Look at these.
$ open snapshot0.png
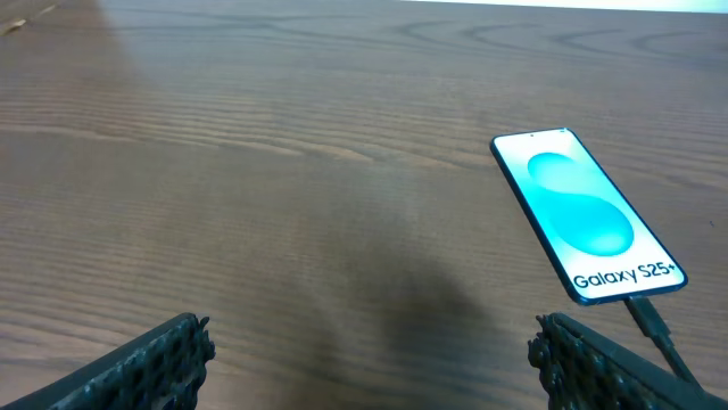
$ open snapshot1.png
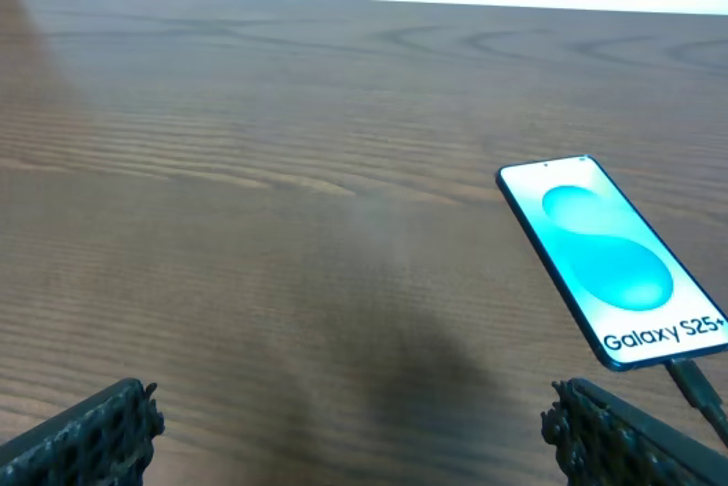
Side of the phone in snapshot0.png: right.
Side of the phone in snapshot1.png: right.
